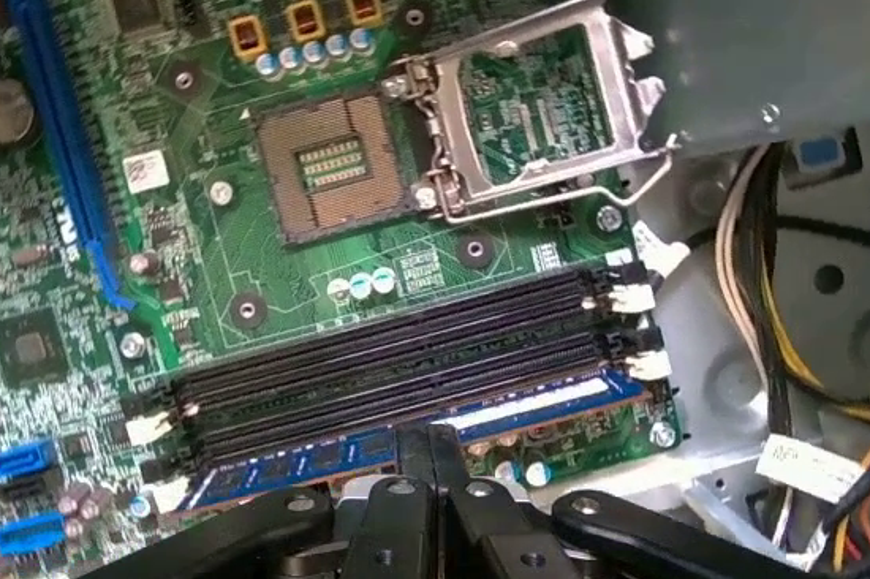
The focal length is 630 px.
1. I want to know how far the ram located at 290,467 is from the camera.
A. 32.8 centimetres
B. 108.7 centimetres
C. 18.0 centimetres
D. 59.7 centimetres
C
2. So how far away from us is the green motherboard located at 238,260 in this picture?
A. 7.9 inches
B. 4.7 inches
A
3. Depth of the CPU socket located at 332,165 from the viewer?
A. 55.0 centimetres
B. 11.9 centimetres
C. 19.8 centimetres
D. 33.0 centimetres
C
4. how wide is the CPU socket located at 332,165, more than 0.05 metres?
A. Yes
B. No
B
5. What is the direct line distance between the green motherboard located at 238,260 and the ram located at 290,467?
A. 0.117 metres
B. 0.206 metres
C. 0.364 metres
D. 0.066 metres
D
